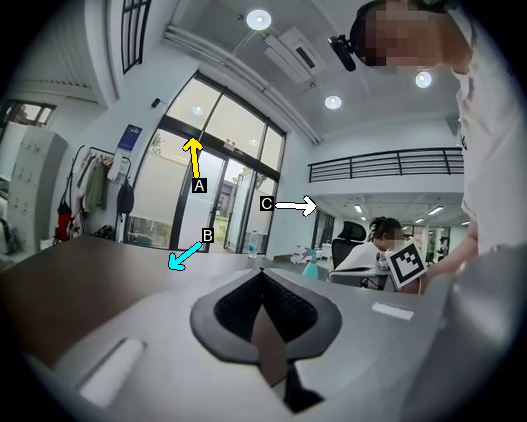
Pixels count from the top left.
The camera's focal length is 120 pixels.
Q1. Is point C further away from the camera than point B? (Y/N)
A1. Y.

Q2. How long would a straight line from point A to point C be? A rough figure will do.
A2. About 4.7 meters.

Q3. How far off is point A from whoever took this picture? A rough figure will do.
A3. About 2.2 meters.

